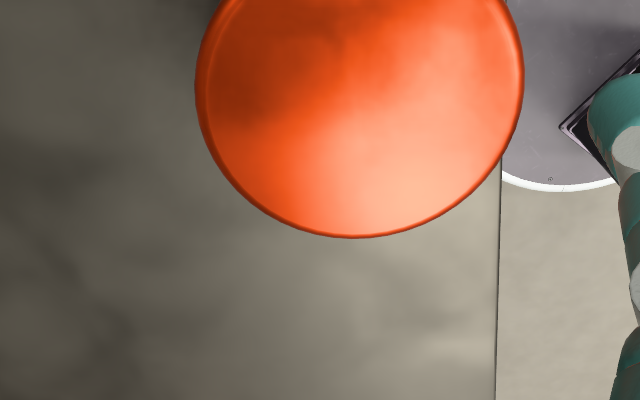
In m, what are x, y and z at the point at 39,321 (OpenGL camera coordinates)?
(-0.125, -0.054, -0.244)

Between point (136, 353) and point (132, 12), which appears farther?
point (136, 353)

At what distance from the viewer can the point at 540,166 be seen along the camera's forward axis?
3.307ft

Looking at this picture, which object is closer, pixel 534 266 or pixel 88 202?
pixel 88 202

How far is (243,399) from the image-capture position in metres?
0.272

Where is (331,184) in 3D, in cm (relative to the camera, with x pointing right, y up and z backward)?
(0.3, 0.5, -16.1)

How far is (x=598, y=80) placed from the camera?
91.9 centimetres

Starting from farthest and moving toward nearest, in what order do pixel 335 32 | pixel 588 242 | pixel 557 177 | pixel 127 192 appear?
pixel 588 242
pixel 557 177
pixel 127 192
pixel 335 32

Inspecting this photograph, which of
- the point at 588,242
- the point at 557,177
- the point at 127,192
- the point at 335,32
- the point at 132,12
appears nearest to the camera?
the point at 335,32

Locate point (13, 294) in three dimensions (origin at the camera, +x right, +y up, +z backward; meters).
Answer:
(-0.131, -0.041, -0.235)

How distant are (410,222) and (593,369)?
5.799ft

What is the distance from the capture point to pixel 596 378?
1682 mm

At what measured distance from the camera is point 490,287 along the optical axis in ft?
0.761

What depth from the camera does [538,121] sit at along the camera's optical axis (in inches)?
37.79

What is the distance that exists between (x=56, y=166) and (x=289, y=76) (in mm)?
108

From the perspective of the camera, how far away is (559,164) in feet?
3.299

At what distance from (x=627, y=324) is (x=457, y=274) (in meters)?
1.594

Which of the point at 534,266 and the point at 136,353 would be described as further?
the point at 534,266

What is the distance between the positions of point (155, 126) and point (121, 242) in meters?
0.055

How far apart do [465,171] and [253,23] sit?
0.072 metres

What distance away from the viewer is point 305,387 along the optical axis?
0.876 ft

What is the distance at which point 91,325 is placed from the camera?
0.245m
